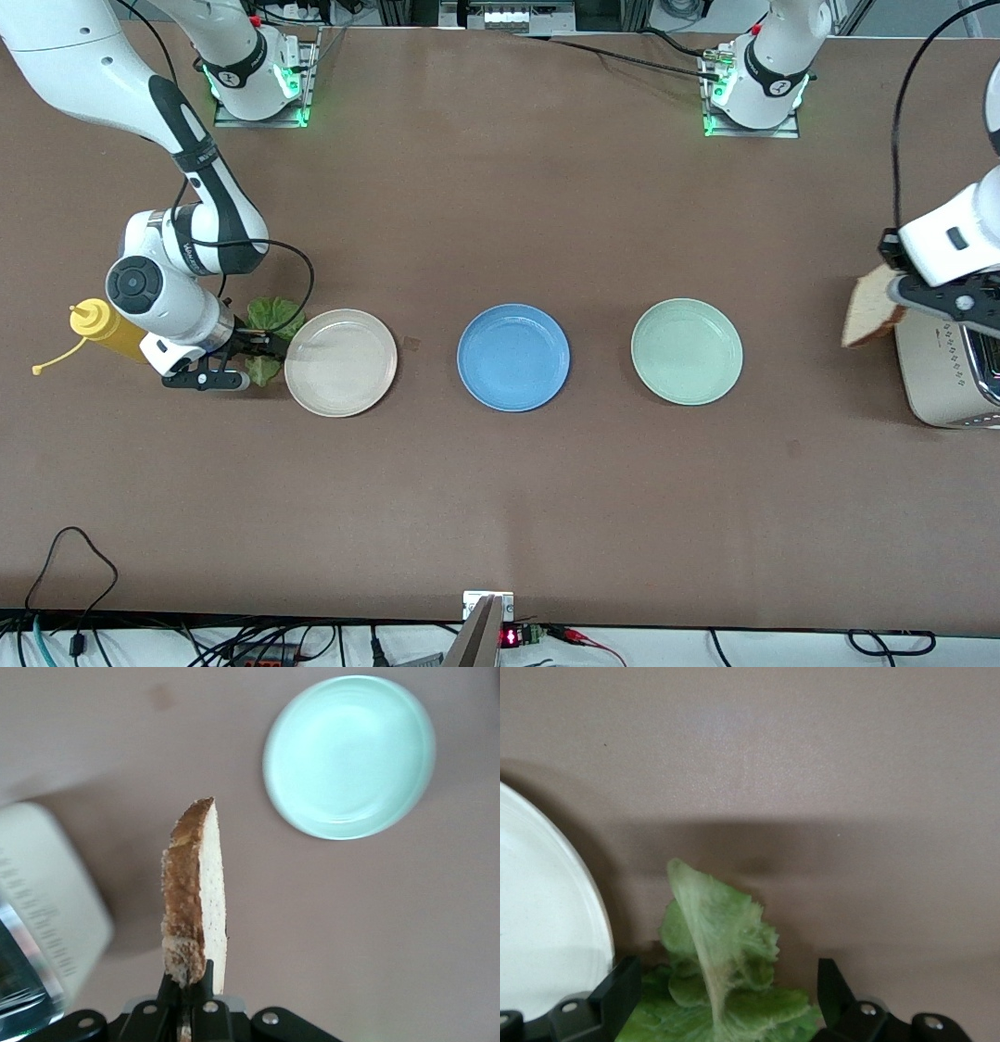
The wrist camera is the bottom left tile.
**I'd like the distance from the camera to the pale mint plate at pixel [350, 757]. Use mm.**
460 millimeters

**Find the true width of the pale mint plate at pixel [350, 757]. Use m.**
0.222 meters

